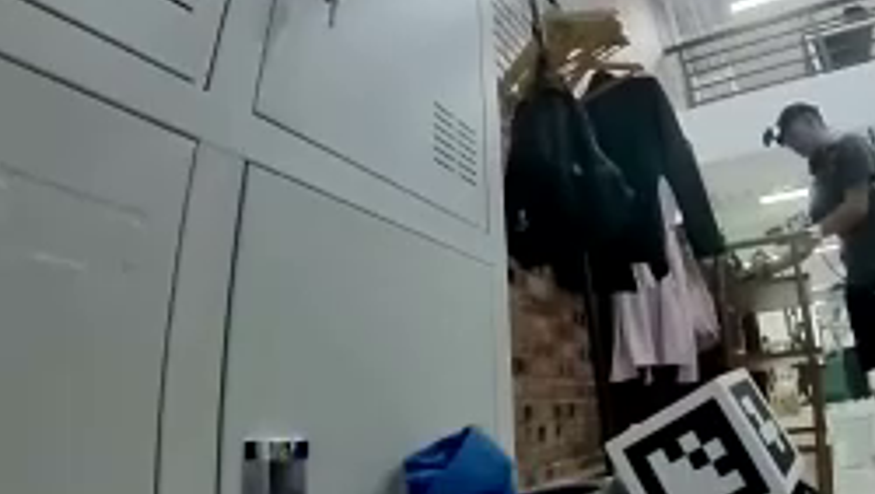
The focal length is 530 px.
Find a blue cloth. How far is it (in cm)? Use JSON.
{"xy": [453, 471], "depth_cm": 29.5}
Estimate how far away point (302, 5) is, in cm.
33.6
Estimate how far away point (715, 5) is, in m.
4.897
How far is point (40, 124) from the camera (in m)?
0.182
